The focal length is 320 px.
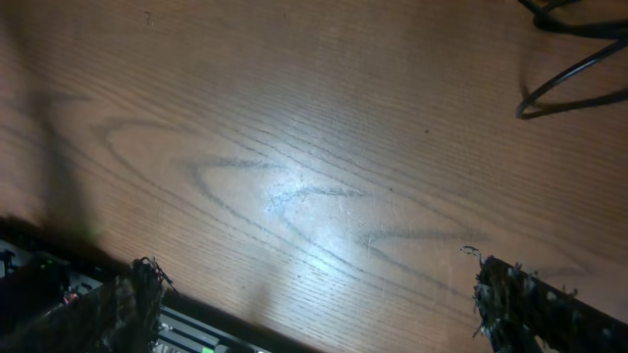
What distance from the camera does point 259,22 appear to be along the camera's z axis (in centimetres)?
27.3

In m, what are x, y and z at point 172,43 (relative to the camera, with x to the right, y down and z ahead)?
(-0.130, -0.123, 0.295)

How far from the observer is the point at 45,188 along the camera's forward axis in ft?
1.25

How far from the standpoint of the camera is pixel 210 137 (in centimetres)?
31.4

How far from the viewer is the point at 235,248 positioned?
0.34 m

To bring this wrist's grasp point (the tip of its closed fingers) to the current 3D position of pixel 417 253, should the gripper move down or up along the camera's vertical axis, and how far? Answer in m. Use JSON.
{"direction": "down", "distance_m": 0.039}

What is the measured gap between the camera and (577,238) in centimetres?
26.6

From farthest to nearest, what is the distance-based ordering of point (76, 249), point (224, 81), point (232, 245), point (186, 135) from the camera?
point (76, 249) → point (232, 245) → point (186, 135) → point (224, 81)

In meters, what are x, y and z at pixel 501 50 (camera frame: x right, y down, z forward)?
(0.145, -0.095, 0.240)

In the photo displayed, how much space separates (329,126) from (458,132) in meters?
0.11

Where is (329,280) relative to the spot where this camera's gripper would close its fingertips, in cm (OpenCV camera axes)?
(1.9, 7.5, 23.6)

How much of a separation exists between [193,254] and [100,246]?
0.13 metres

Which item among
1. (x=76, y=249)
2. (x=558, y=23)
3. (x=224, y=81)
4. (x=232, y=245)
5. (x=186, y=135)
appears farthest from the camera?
(x=76, y=249)

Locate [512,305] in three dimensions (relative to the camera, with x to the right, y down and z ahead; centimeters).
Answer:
(5.0, 3.2, 7.8)

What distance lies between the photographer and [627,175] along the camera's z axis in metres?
0.24

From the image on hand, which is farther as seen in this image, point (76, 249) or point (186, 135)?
point (76, 249)

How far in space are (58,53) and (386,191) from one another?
359 mm

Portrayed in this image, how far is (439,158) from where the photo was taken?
27.3 cm

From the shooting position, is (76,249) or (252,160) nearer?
(252,160)

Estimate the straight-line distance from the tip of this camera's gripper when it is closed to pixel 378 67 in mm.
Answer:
216

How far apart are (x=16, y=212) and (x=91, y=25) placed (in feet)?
0.89

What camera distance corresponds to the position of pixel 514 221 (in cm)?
27.3

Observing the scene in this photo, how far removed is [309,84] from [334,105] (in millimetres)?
28

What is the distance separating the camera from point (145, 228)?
365 mm

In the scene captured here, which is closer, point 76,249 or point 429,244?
point 429,244

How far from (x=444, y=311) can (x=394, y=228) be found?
0.327 feet

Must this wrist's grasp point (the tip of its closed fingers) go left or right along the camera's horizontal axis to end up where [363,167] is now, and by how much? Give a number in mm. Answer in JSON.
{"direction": "right", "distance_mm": 48}
